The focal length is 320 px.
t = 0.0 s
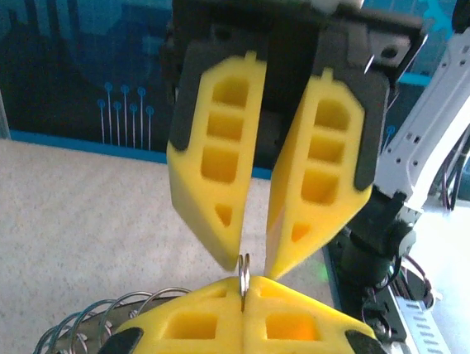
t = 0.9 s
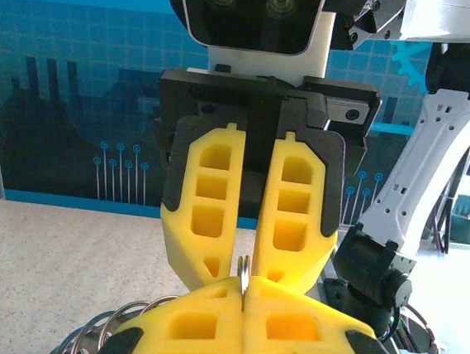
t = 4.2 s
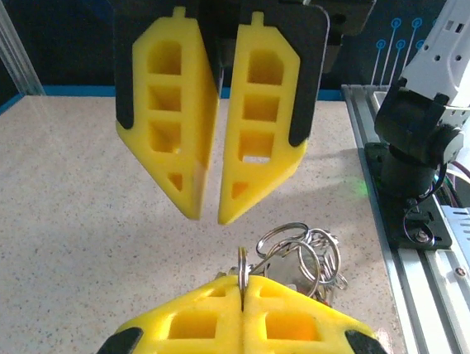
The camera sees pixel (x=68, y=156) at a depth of 54 centimetres.
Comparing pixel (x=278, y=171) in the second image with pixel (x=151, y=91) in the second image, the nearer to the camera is pixel (x=278, y=171) in the second image.
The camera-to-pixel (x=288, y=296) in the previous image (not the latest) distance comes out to 8 centimetres.
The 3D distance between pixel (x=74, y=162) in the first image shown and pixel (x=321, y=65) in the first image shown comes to 64 centimetres.
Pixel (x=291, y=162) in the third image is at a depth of 10 centimetres.
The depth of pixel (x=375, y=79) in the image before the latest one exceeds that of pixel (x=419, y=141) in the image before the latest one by 26 centimetres.
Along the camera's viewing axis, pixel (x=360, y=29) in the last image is 12 centimetres out.
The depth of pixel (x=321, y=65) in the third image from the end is 10 centimetres.
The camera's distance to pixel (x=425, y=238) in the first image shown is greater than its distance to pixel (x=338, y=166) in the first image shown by 47 centimetres.
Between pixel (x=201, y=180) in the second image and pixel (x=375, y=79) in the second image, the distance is 62 centimetres.
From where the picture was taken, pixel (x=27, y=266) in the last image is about 38 centimetres away.
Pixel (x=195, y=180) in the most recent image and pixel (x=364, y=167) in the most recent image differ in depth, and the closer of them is pixel (x=195, y=180) in the most recent image.
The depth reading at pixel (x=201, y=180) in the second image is 11 centimetres.
